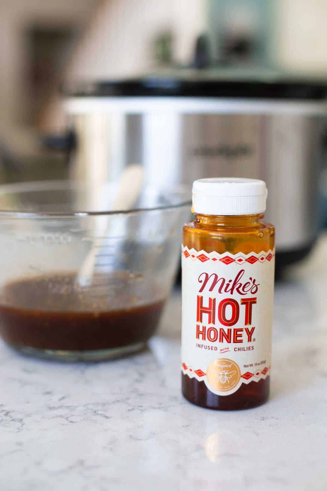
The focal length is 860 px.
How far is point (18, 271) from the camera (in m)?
0.61
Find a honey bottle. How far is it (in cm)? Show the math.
Pixel: (226, 295)
Edge pixels: (224, 407), (230, 177)
Span in the image = √((230 - 224)² + (407 - 177)²) = 230 px
Physical span ≈ 13.6 cm
Distance from the camera = focal length × physical span / span in the image = 860 × 13.6 / 230 = 50.9 cm
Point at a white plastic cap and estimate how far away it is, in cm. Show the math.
Pixel: (229, 196)
Edge pixels: (192, 196), (266, 196)
Span in the image = 266 - 192 = 74 px
Physical span ≈ 4.2 cm
Distance from the camera = focal length × physical span / span in the image = 860 × 4.2 / 74 = 48.8 cm
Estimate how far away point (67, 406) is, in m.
0.54
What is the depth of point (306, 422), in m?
0.52
